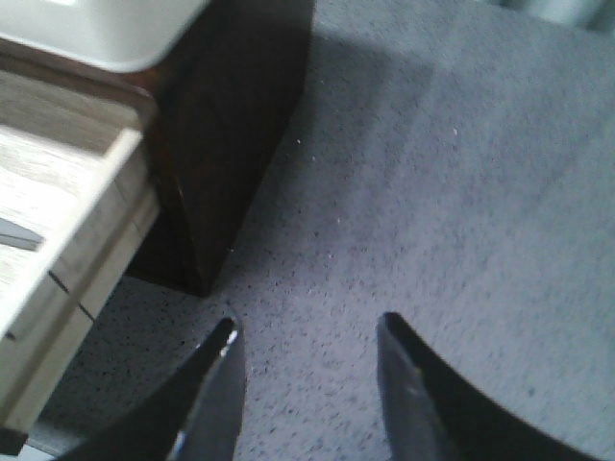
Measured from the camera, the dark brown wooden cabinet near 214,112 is 24.9 centimeters away.
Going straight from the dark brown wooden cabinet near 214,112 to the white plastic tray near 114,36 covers 7.6 centimeters.
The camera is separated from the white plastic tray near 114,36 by 17.8 centimeters.
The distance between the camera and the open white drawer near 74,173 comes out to 26.0 centimeters.
